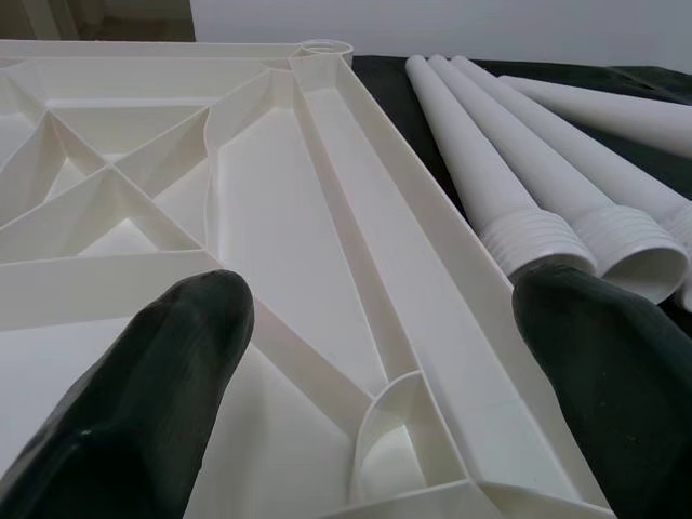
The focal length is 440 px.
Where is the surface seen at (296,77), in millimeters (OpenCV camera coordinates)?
(-49, -154, 377)

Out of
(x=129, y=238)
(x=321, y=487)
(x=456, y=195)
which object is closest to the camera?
(x=321, y=487)

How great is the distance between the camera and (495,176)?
0.822 feet

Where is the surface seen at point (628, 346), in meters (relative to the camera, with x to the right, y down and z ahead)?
(0.042, 0.014, 0.066)

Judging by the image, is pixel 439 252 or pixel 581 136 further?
pixel 581 136

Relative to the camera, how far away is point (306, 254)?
0.698ft

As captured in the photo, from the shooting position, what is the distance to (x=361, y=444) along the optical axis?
12.6 centimetres

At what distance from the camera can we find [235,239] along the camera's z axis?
0.721ft

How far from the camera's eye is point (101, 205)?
0.22 metres

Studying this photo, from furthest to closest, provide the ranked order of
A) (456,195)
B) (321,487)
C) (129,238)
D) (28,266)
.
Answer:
(456,195) → (129,238) → (28,266) → (321,487)

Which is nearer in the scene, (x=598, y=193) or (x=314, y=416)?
(x=314, y=416)

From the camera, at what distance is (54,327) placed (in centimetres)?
17.1

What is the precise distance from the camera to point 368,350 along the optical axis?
17.1 centimetres

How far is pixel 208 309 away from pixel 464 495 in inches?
2.95

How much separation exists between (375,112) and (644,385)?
0.28m

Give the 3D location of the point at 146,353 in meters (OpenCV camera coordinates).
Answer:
(-0.030, 0.014, 0.063)

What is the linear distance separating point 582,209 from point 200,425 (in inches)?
8.62

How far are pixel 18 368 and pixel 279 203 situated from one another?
14.2 cm

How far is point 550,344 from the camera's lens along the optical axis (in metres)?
0.09

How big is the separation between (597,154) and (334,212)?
0.18m

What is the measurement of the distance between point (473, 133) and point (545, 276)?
0.23 m

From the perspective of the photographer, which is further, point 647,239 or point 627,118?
point 627,118

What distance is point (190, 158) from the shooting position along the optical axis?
0.28 meters
